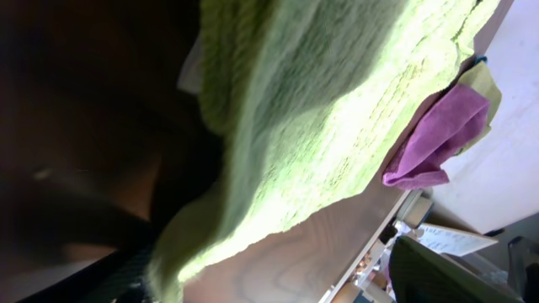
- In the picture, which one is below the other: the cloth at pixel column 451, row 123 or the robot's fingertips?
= the robot's fingertips
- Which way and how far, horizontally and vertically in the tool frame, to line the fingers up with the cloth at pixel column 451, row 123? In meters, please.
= 0.258 to the right, 0.061 down
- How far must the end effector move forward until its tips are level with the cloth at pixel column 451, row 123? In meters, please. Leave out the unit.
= 0.296
